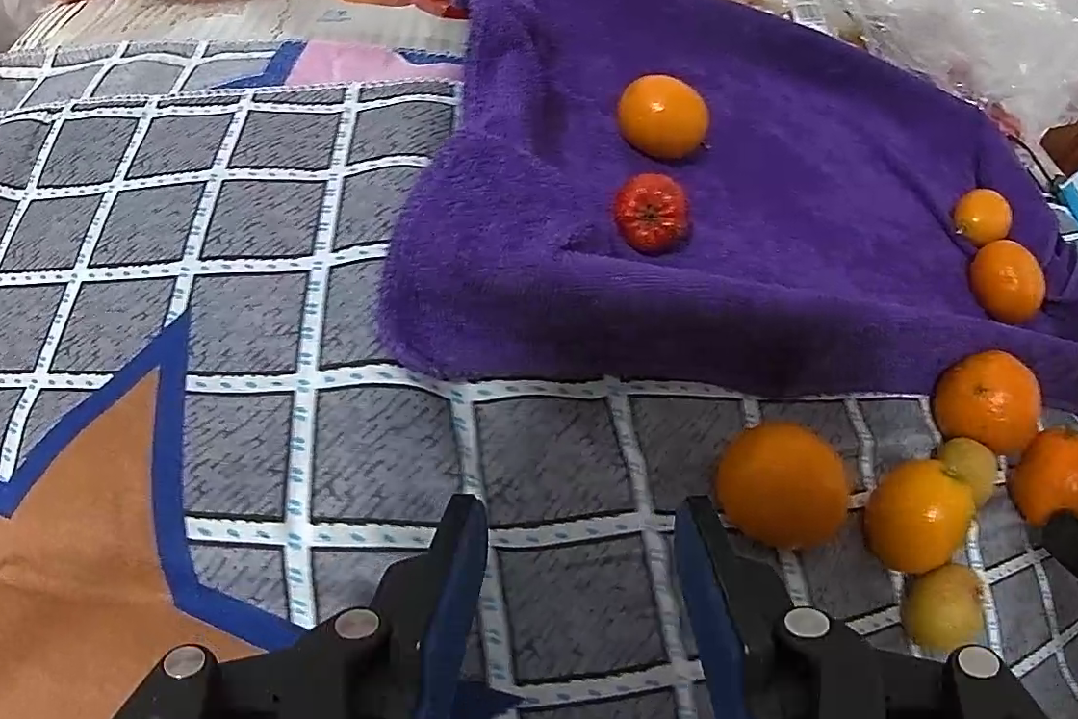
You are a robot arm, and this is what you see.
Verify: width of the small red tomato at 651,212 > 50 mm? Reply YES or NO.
NO.
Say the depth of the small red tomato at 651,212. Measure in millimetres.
175 mm.
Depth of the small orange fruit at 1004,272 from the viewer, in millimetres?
223 mm.
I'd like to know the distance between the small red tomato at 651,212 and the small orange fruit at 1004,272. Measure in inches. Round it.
7 in.
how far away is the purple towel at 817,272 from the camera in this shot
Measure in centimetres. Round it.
21 cm.
